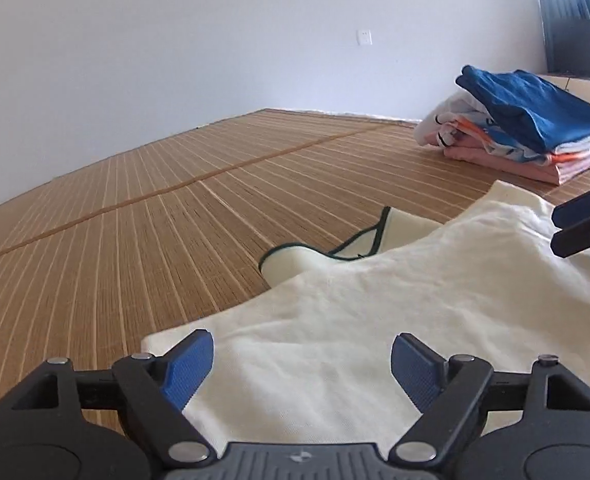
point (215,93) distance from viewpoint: 1.584 m
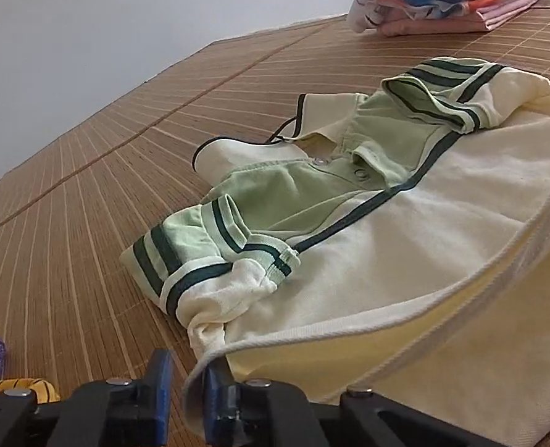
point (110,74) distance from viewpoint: 1.648 m
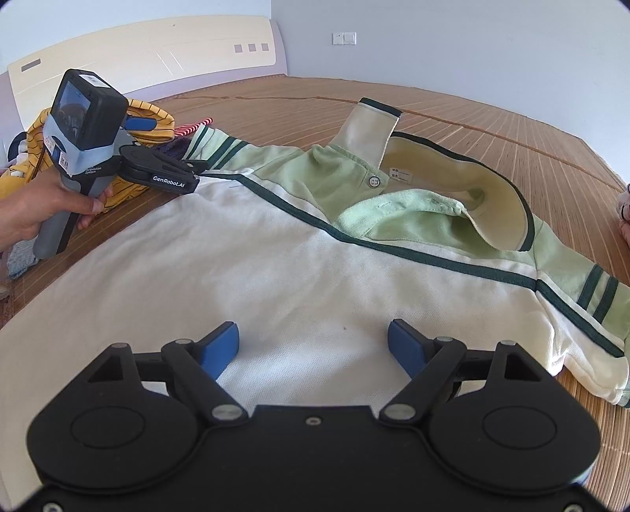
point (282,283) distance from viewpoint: 0.186 m
